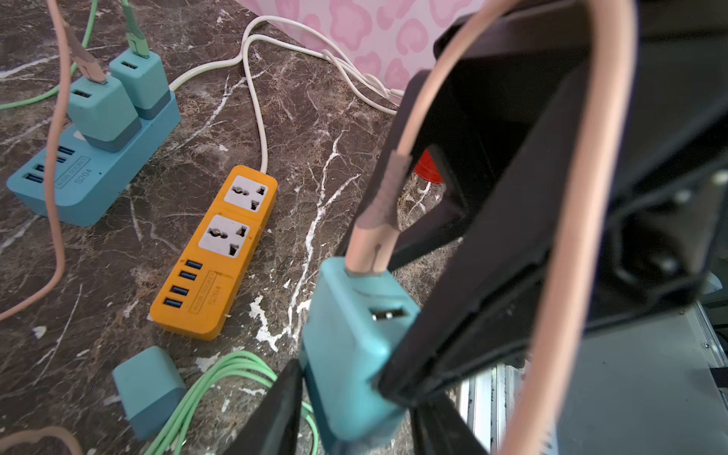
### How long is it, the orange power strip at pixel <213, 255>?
6.3 inches

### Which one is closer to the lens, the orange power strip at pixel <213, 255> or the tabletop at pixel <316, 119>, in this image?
the orange power strip

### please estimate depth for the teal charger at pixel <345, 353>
2.7 inches

